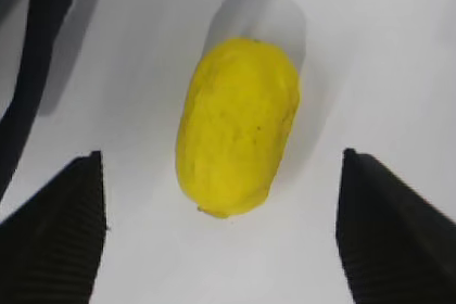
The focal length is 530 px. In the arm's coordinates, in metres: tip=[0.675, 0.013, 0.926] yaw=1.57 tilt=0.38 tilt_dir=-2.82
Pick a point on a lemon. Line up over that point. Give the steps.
Lemon: at (241, 102)
Going straight down, the gripper lands at: (239, 138)
Gap right in the picture: about 0.001 m
Gap up in the picture: about 0.013 m
Picture right, in the arm's axes = (cos(yaw), sin(yaw)) = (cos(1.57), sin(1.57)) = (0.001, 1.000)
Picture up, in the arm's axes = (-sin(yaw), cos(yaw)) = (-1.000, 0.001)
Move = gap right * picture right + gap up * picture up = 0.001 * (0.001, 1.000) + 0.013 * (-1.000, 0.001) = (-0.013, 0.001) m
New position = tip + move = (0.675, 0.013) + (-0.013, 0.001) = (0.662, 0.014) m
Distance to move = sqrt((-0.013)^2 + 0.001^2) = 0.013 m
Already lined up (within 0.02 m)? 0.013 < 0.02, so yes
